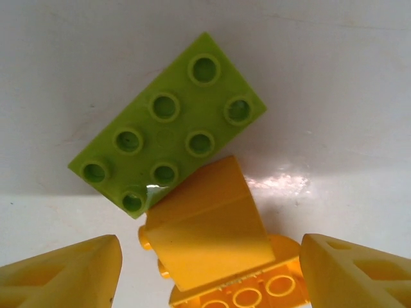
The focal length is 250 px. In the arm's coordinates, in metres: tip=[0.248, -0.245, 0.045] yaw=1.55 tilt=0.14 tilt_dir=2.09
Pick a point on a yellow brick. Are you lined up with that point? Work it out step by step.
Yellow brick: pixel (206, 241)
Where the gripper would land: (210, 247)
Gap right in the picture ≈ -0.002 m
Gap up in the picture ≈ 0.008 m
Picture right, in the arm's axes = (cos(yaw), sin(yaw)) = (cos(1.55), sin(1.55)) = (0.021, 1.000)
Picture up, in the arm's axes = (-sin(yaw), cos(yaw)) = (-1.000, 0.021)
Move = gap right · picture right + gap up · picture up = -0.002 · (0.021, 1.000) + 0.008 · (-1.000, 0.021) = (-0.008, -0.002) m
Goal = tip + move = (0.248, -0.245) + (-0.008, -0.002) = (0.240, -0.247) m
Length of the move = √((-0.008)² + (-0.002)²) = 0.008 m
Lined up (within 0.02 m)? 0.008 < 0.02, so yes
